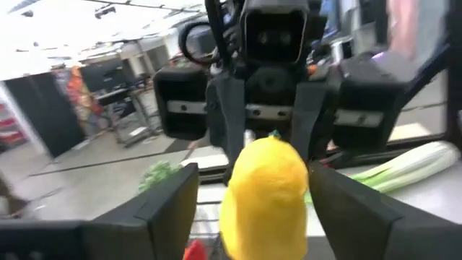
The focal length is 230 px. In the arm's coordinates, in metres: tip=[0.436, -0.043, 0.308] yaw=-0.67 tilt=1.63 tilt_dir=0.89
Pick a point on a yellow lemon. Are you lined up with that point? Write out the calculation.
Yellow lemon: at (263, 208)
Going straight down, the gripper lands at: (254, 172)
Error right in the picture: about 0.000 m
Error up in the picture: about -0.013 m
Picture right, in the arm's axes = (cos(yaw), sin(yaw)) = (cos(-0.67), sin(-0.67)) = (0.784, -0.621)
Picture up, in the arm's axes = (-sin(yaw), cos(yaw)) = (0.621, 0.784)
Move = error right * picture right + error up * picture up = 0.000 * (0.784, -0.621) + (-0.013) * (0.621, 0.784) = (-0.008, -0.010) m
Goal = tip + move = (0.436, -0.043) + (-0.008, -0.010) = (0.428, -0.053) m
Length of the move = sqrt((-0.008)^2 + (-0.010)^2) = 0.013 m
Lined up (within 0.02 m)? 0.013 < 0.02, so yes
